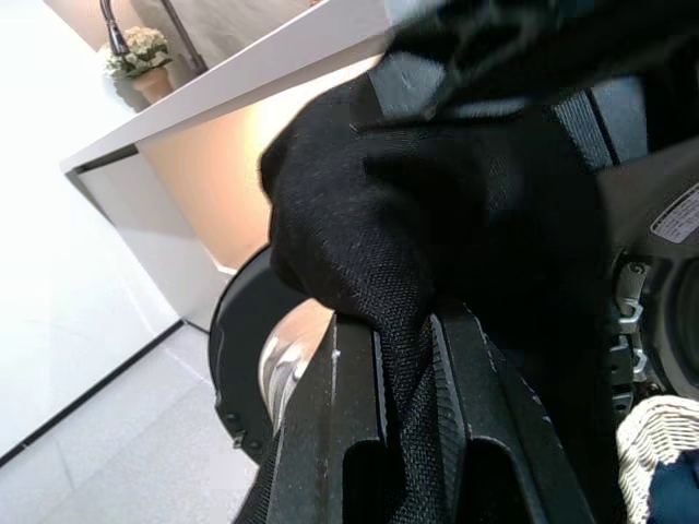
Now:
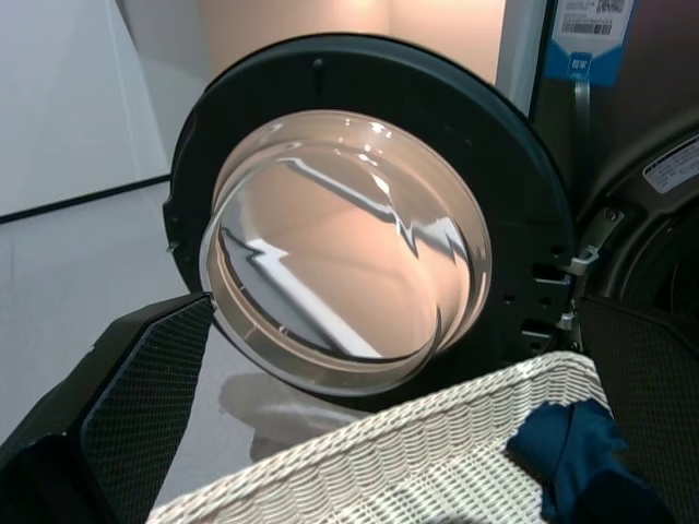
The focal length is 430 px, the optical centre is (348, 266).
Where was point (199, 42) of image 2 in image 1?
[172, 209]
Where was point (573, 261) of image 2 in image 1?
[622, 323]
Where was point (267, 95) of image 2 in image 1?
[282, 290]
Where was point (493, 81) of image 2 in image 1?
hidden
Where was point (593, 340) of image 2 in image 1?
on the gripper
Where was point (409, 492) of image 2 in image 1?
out of view
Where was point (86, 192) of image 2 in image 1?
[111, 369]
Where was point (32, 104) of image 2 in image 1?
[37, 312]
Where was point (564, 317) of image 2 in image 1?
[635, 371]
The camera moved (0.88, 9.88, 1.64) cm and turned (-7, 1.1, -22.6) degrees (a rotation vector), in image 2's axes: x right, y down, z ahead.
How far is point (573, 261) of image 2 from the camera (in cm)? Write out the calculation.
In image 1: (622, 323)
Lens distortion: small
Without the rotation = (622, 323) rotated by (7, -1.1, 22.6) degrees = (573, 367)
Disparity in y = 367 − 261 = 106 px
Pixels from centre = 367 − 266 = 101 px
Depth = (focal length × move down − pixels from centre × move ahead) ÷ disparity = (430 × 9.88 − 101 × 1.64) ÷ 106 = (4248.4 − 165.64) ÷ 106 = 4082.76 ÷ 106 = 38.5 cm
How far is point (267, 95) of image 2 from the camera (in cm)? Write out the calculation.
In image 1: (282, 290)
Lens distortion: small
Without the rotation = (282, 290) rotated by (7, -1.1, 22.6) degrees = (280, 210)
Disparity in y = 210 − 95 = 115 px
Pixels from centre = 210 − 266 = -56 px
Depth = (focal length × move down − pixels from centre × move ahead) ÷ disparity = (430 × 9.88 − (-56) × 1.64) ÷ 115 = (4248.4 − (-91.84)) ÷ 115 = 4340.24 ÷ 115 = 37.7 cm
